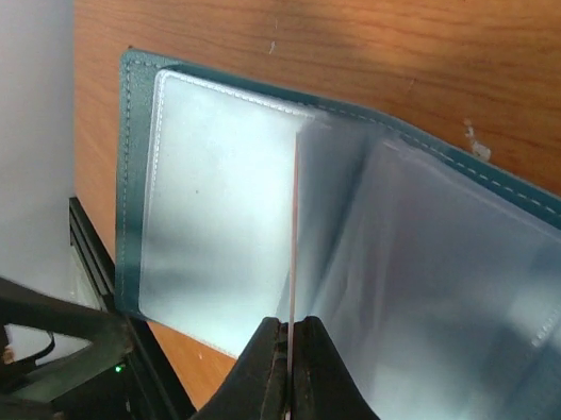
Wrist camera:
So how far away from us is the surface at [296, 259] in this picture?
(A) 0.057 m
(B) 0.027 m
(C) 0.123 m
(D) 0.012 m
(C) 0.123 m
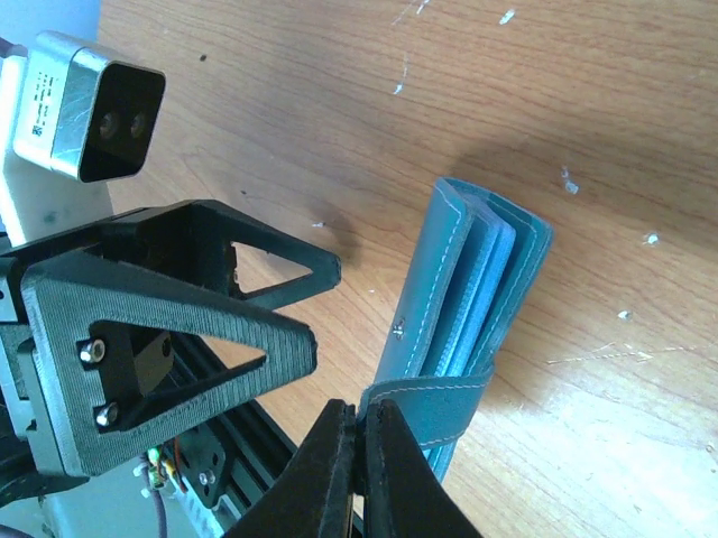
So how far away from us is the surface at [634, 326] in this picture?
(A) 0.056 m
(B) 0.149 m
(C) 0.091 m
(B) 0.149 m
